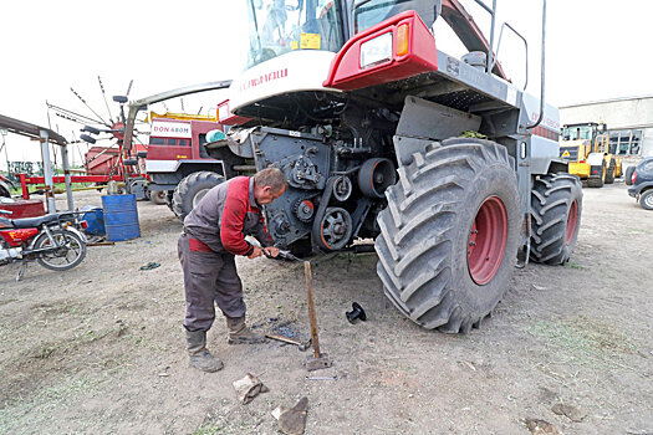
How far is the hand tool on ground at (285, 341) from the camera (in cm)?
238.7
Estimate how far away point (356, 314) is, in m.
2.691
